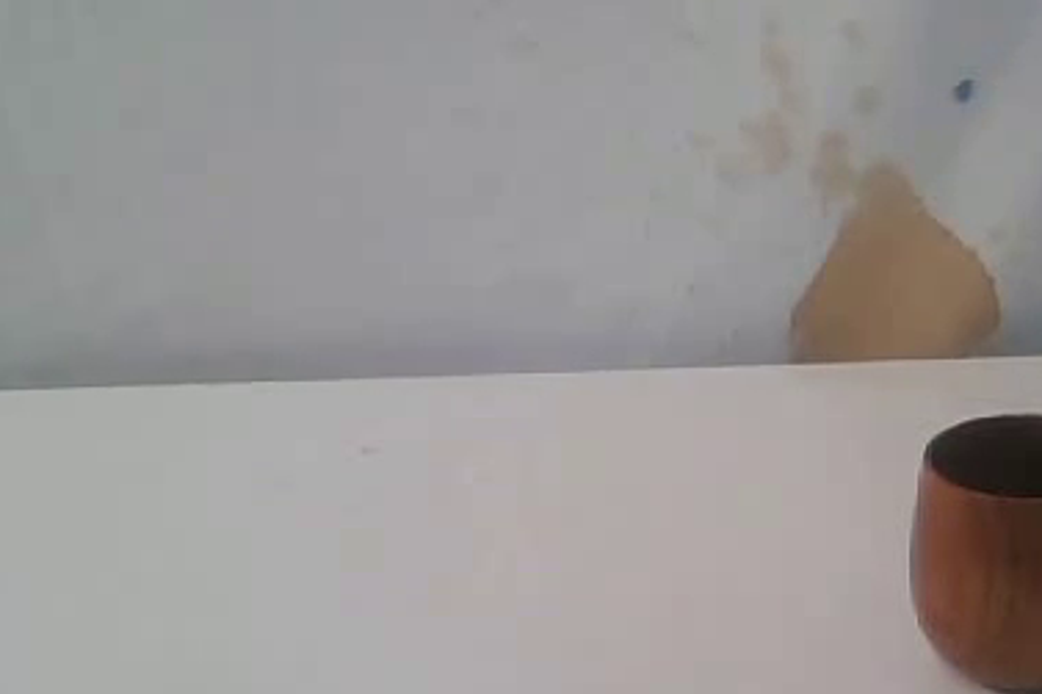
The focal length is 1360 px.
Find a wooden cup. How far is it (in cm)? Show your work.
Pixel: (1021, 548)
Endpoints: (1024, 416), (1024, 689)
Apparent span = 689 - 416 = 273 px
Actual span ≈ 9.0 cm
Distance = focal length * actual span / apparent span = 1360 * 9.0 / 273 = 44.8 cm
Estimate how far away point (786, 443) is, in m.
0.62
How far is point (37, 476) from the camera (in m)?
0.64
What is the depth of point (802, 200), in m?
0.68
